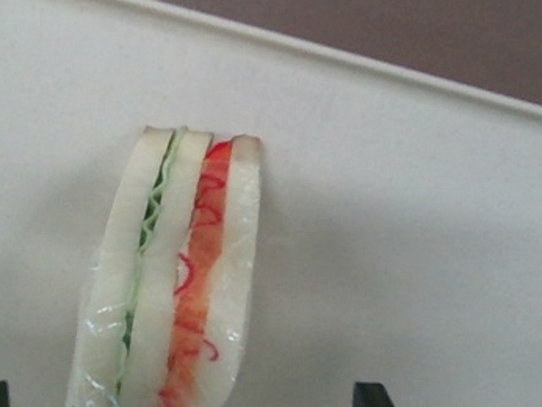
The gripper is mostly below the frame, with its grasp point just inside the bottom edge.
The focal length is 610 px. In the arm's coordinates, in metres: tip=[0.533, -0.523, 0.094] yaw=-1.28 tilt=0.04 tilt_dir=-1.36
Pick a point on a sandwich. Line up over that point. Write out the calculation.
Sandwich: at (173, 316)
Where the gripper would land: (187, 378)
Offset right in the picture ≈ -0.003 m
Offset up in the picture ≈ 0.017 m
Picture right, in the arm's axes = (cos(yaw), sin(yaw)) = (cos(-1.28), sin(-1.28)) = (0.287, -0.958)
Picture up, in the arm's axes = (-sin(yaw), cos(yaw)) = (0.958, 0.287)
Move = offset right × picture right + offset up × picture up = -0.003 × (0.287, -0.958) + 0.017 × (0.958, 0.287) = (0.015, 0.008) m
Goal = tip + move = (0.533, -0.523) + (0.015, 0.008) = (0.548, -0.515) m
Distance to move = √(0.015² + 0.008²) = 0.017 m
Lined up before the move (within 0.02 m)? 0.017 < 0.02, so yes
